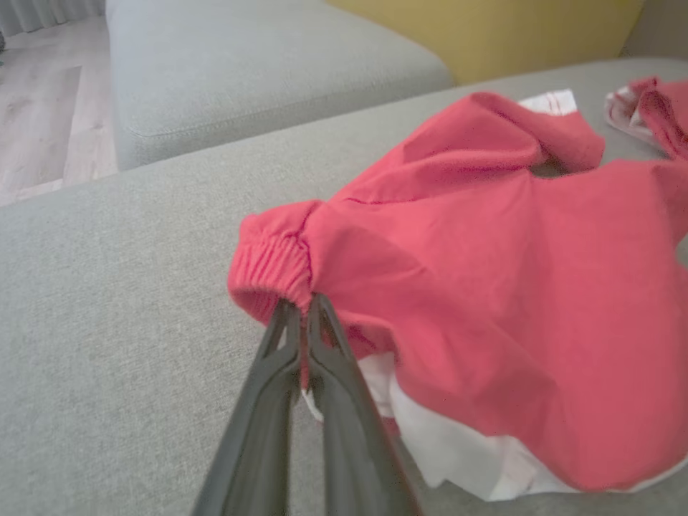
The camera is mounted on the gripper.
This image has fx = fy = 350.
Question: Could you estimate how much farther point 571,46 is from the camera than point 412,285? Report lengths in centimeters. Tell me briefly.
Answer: The gap is 48.9 cm.

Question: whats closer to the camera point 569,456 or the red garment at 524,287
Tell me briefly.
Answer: I'd say point 569,456.

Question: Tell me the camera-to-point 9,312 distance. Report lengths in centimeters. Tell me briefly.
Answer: I'd say 19.1 cm.

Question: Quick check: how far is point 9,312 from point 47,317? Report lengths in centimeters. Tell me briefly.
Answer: Estimated: 3.1 cm.

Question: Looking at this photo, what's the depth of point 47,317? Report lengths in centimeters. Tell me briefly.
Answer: 18.8 cm.

